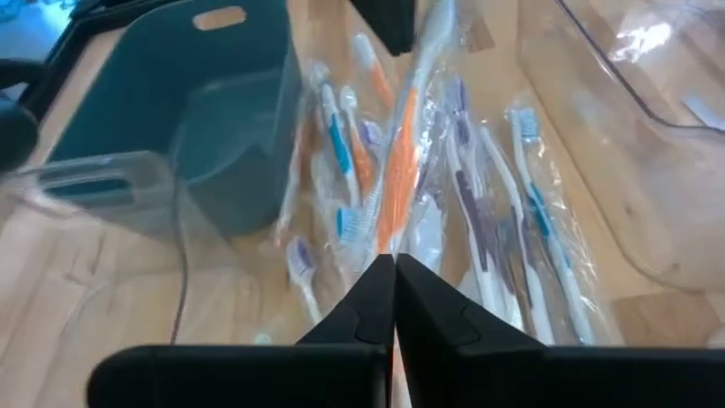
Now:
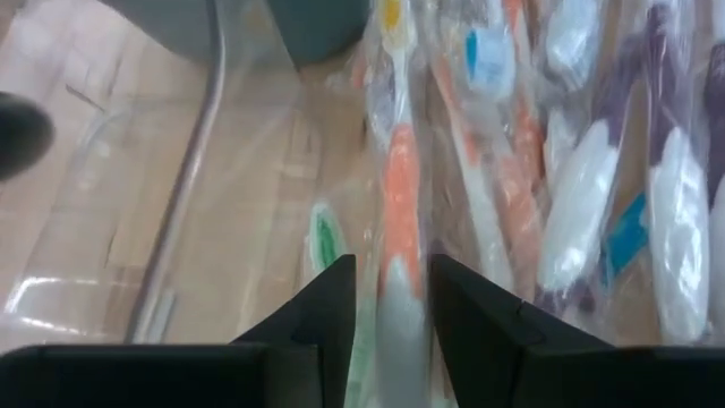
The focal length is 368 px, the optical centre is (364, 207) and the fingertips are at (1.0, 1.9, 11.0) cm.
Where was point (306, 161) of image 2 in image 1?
[250, 303]
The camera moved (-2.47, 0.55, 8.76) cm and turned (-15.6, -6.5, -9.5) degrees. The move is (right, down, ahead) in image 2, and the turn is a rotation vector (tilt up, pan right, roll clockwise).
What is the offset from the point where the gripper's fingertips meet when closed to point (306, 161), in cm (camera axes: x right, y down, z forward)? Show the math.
In image 1: (250, 303)
Lens distortion: small
With the camera's turn undone = (250, 303) rotated by (15.6, 6.5, 9.5) degrees = (291, 184)
Disparity in y = 184 - 161 = 23 px
Pixels from centre = 184 - 207 = -23 px
Depth = (focal length * move down - pixels from centre * move ahead) / disparity = (368 * 0.55 - (-23) * 8.76) / 23 = (202.4 - (-201.48)) / 23 = 403.88 / 23 = 17.6 cm
Right of the camera = (x - centre x) * depth / focal length = (306 - 364) * 17.6 / 368 = -2.8 cm
Down from the camera = (y - centre y) * depth / focal length = (161 - 207) * 17.6 / 368 = -2.2 cm
From the fingertips = (right, down, depth) - fingertips = (-2.8, -2.2, 17.6) - (1.0, 1.9, 11.0) = (-3.8, -4.1, 6.6) cm
Between the fingers? no
